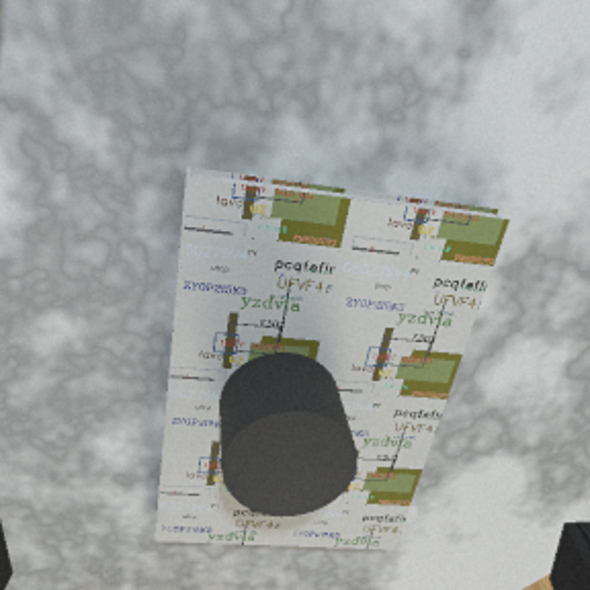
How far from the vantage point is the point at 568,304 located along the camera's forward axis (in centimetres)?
30.8

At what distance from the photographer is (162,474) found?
1.009 feet

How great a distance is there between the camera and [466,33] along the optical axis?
9.96 inches

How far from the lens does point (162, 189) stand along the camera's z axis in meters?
0.264

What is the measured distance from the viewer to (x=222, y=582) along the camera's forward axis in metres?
0.363

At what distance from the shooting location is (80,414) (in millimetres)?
304

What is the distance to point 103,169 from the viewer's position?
0.258m

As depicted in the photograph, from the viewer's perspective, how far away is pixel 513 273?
29.8 centimetres
